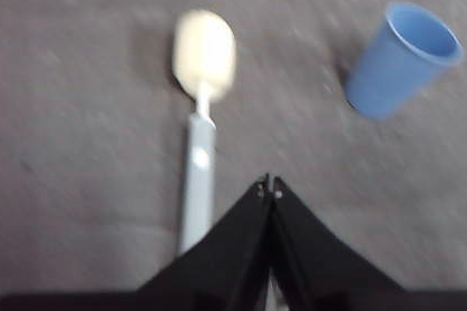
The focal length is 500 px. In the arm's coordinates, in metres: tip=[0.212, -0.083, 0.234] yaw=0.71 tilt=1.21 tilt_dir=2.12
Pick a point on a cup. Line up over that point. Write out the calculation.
Cup: pixel (402, 58)
Going straight down, the gripper lands: below the image
Error right in the image ≈ 0.188 m
Error up in the image ≈ 0.287 m
Image right, in the arm's axes = (cos(yaw), sin(yaw)) = (cos(0.71), sin(0.71)) = (0.758, 0.652)
Image up, in the arm's axes = (-sin(yaw), cos(yaw)) = (-0.652, 0.758)
Move = error right × image right + error up × image up = 0.188 × (0.758, 0.652) + 0.287 × (-0.652, 0.758) = (-0.045, 0.340) m
Goal = tip + move = (0.212, -0.083) + (-0.045, 0.340) = (0.167, 0.257) m
Length of the move = √((-0.045)² + 0.340²) = 0.343 m
Lined up already (within 0.02 m)? 0.343 ≥ 0.02, so no
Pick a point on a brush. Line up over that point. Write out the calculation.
Brush: pixel (202, 116)
Going straight down, the gripper lands: below the image
Error right in the image ≈ 0.022 m
Error up in the image ≈ 0.221 m
Image right, in the arm's axes = (cos(yaw), sin(yaw)) = (cos(0.71), sin(0.71)) = (0.758, 0.652)
Image up, in the arm's axes = (-sin(yaw), cos(yaw)) = (-0.652, 0.758)
Move = error right × image right + error up × image up = 0.022 × (0.758, 0.652) + 0.221 × (-0.652, 0.758) = (-0.127, 0.182) m
Goal = tip + move = (0.212, -0.083) + (-0.127, 0.182) = (0.085, 0.099) m
Length of the move = √((-0.127)² + 0.182²) = 0.222 m
Lined up already (within 0.02 m)? 0.222 ≥ 0.02, so no
